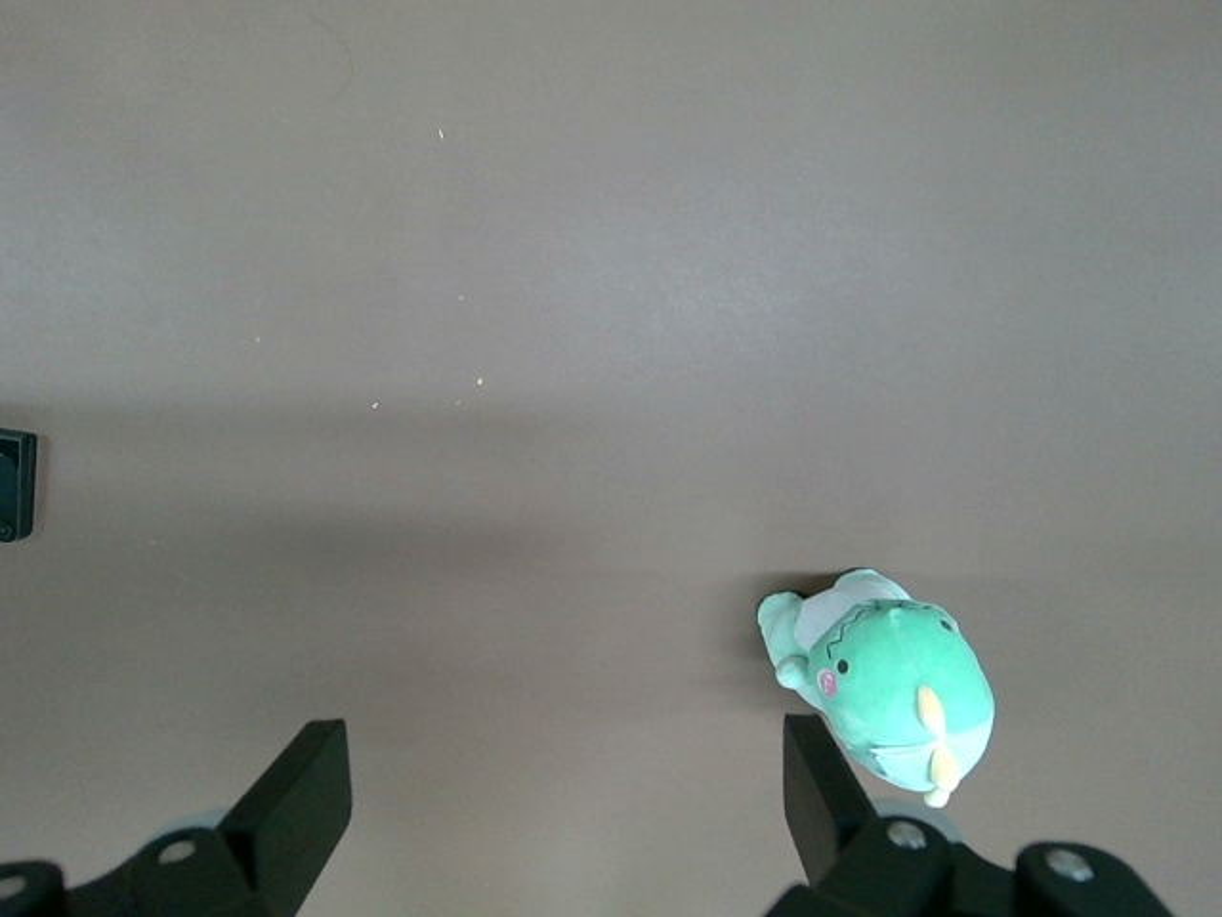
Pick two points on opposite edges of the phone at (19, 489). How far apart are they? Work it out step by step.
Physical span ≈ 8.3 cm
Endpoints: (19, 432), (19, 539)
Span in the image = 539 - 432 = 107 px
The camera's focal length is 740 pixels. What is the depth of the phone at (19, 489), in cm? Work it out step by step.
Depth = focal length · physical span / span in the image = 740 · 8.3 / 107 = 57.4 cm
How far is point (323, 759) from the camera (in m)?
0.137
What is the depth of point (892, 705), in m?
0.417
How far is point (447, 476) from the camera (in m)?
0.569
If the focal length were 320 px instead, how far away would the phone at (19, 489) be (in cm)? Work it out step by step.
Depth = focal length · physical span / span in the image = 320 · 8.3 / 107 = 24.8 cm
